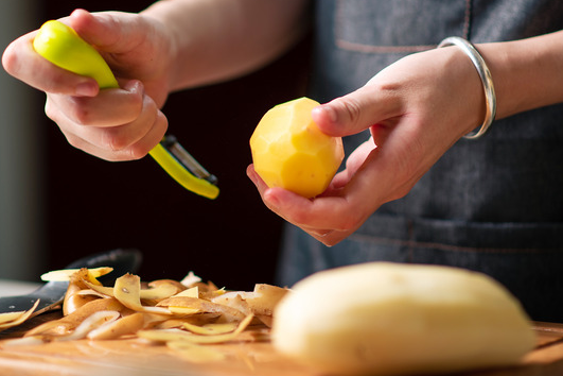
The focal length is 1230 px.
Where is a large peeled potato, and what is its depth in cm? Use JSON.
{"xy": [401, 322], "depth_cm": 65.2}
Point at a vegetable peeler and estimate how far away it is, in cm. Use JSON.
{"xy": [99, 69], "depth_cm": 83.7}
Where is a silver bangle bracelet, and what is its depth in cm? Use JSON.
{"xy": [484, 80], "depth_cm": 85.9}
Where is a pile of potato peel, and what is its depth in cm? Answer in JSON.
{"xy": [150, 311], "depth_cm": 81.6}
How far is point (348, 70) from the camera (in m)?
1.099
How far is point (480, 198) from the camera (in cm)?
102.2
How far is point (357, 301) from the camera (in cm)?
65.3
